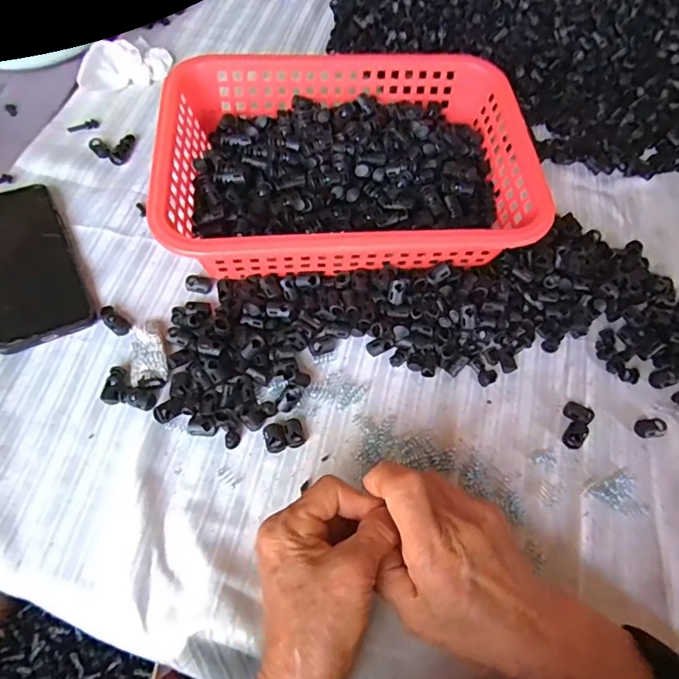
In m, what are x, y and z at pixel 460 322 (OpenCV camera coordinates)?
(0.096, -0.014, 0.396)

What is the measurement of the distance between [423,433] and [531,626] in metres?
0.144

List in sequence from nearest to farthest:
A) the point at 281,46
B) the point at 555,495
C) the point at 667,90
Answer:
1. the point at 555,495
2. the point at 667,90
3. the point at 281,46

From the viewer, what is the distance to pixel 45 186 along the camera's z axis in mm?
451

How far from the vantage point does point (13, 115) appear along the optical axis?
0.499m

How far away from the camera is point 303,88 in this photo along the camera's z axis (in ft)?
1.490

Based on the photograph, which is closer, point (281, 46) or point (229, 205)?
point (229, 205)

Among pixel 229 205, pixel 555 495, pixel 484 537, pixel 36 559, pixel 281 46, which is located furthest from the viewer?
pixel 281 46

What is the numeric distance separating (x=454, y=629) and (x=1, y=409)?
0.336 meters

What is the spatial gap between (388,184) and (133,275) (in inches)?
9.02

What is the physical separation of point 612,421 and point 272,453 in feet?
0.848

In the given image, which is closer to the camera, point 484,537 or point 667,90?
point 484,537

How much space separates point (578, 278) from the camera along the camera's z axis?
411mm

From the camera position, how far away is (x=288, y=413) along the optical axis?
0.373 meters

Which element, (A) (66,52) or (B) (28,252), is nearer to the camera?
(B) (28,252)

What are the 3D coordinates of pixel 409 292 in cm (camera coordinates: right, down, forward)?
(5.6, -3.8, 40.4)

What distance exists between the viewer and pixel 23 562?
0.320 metres

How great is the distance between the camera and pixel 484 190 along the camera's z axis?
1.413 ft

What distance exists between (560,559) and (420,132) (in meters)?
0.357

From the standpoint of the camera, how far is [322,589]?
0.796 feet

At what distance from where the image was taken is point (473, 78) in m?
0.452

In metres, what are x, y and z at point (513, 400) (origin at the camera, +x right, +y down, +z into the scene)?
(0.134, 0.047, 0.384)

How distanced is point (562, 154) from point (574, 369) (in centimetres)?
23.6
